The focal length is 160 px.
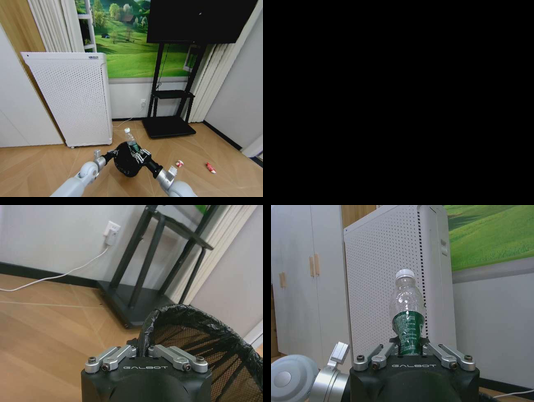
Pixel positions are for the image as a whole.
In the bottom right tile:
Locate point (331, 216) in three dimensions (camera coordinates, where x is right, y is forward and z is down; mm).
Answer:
(-473, 1091, -605)

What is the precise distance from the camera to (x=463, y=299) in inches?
42.37

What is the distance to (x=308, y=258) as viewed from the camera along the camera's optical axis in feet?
4.321

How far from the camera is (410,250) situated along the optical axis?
0.684 m

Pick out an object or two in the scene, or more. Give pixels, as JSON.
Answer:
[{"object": "bottle", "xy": [407, 315]}]

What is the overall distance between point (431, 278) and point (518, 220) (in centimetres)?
65.4

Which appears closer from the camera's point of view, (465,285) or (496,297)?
(496,297)

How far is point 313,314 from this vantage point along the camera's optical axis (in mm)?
1331

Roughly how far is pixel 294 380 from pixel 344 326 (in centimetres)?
80.7

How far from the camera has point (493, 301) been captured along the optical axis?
966 millimetres

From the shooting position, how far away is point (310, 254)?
1293 mm

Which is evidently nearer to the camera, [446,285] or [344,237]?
[446,285]

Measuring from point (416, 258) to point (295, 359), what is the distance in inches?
21.31

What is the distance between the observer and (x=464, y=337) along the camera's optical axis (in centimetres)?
108.5

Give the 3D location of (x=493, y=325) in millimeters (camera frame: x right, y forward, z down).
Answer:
(568, 975, 128)

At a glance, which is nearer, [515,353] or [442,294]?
[442,294]

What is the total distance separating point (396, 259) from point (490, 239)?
0.625m

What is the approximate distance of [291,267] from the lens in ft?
5.051
